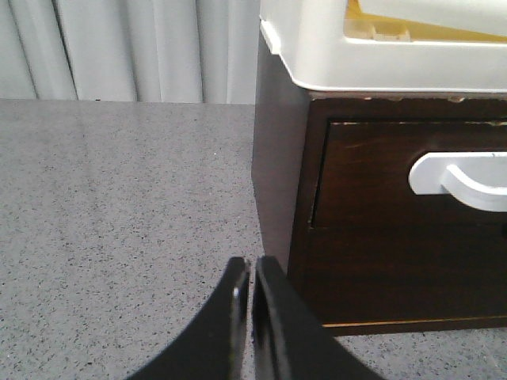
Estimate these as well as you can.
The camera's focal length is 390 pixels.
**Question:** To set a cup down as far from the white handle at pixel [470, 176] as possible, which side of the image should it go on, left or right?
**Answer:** left

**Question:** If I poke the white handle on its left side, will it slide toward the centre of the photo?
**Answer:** no

